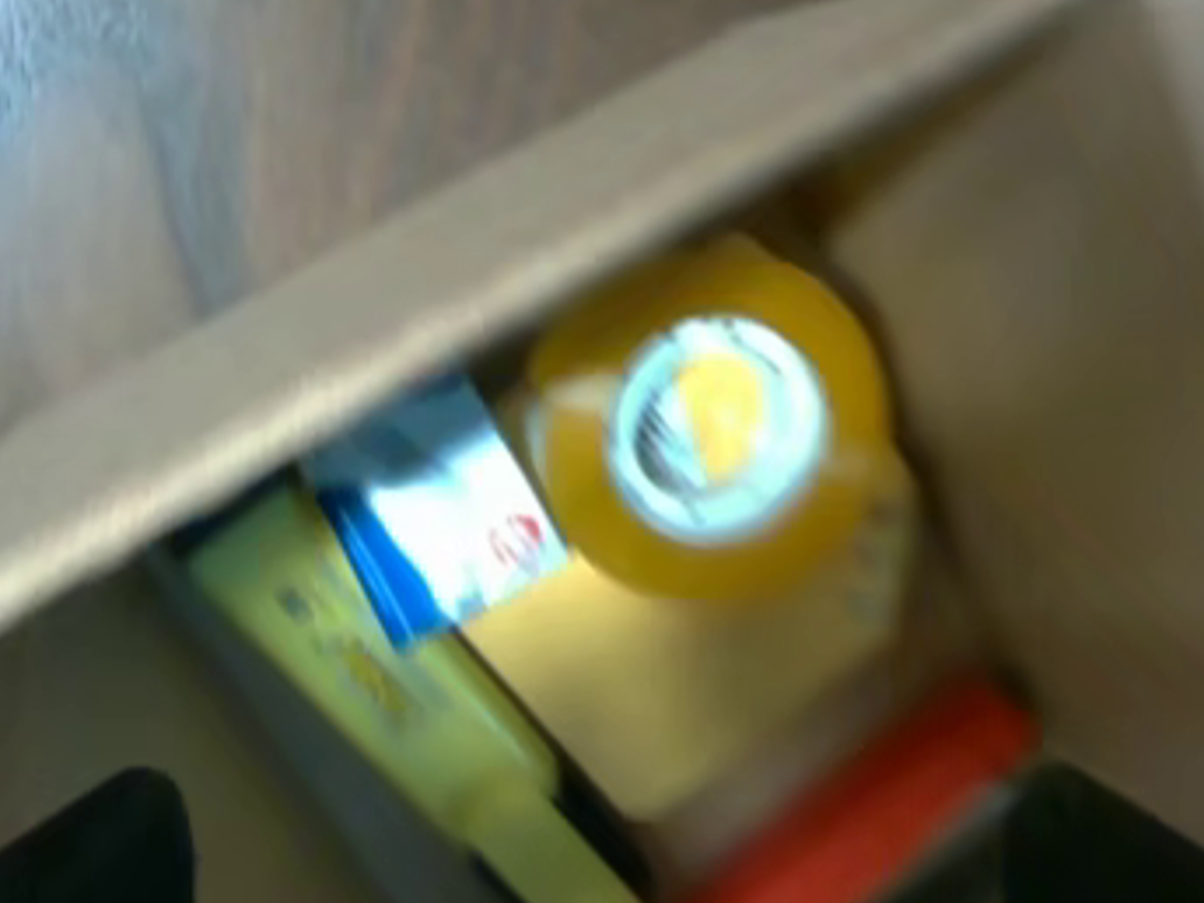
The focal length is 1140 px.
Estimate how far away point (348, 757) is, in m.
0.209
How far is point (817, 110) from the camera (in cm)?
9.9
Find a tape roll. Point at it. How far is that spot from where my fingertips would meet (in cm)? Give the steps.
Where the fingertips would meet: at (581, 856), depth ≈ 9.5 cm
Tape roll: at (715, 463), depth ≈ 18.2 cm
Forward = object depth - fingertip depth = 18.2 - 9.5 = 8.7 cm
Right of the fingertips ≈ 2.1 cm
Down from the fingertips ≈ -3.1 cm
Straight-line distance = sqrt(forward^2 + right^2 + down^2) = sqrt(8.7^2 + 2.1^2 + (-3.1)^2) = 9.5 cm
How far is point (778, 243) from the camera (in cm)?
19.8
